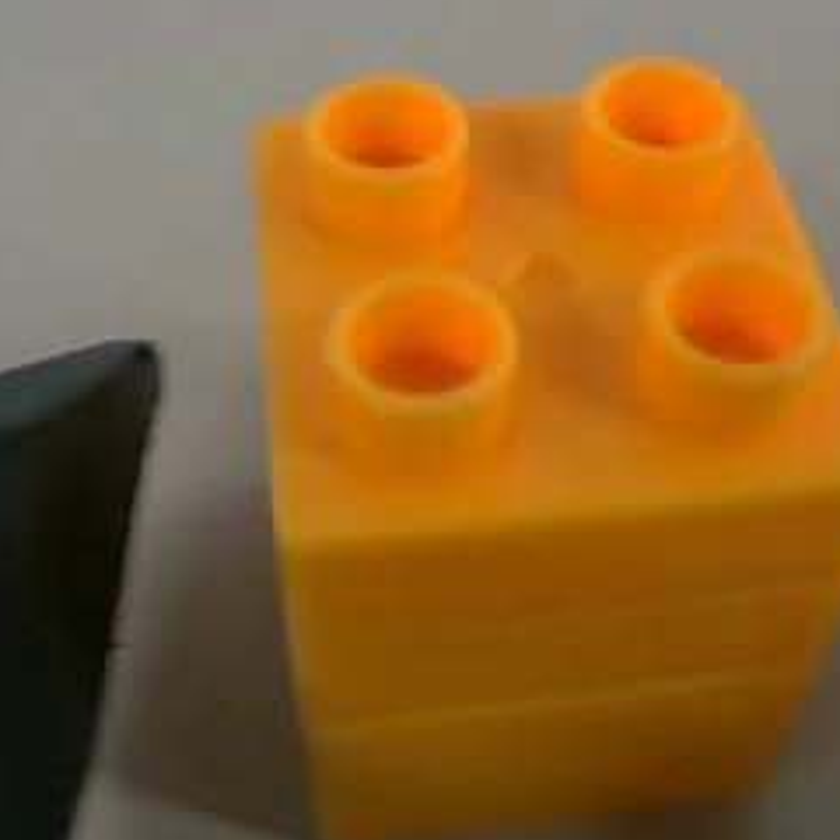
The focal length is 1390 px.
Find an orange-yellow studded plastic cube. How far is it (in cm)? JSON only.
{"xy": [565, 463], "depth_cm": 7.6}
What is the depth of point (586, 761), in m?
0.09
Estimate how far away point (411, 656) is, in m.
0.08
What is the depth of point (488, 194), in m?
0.09
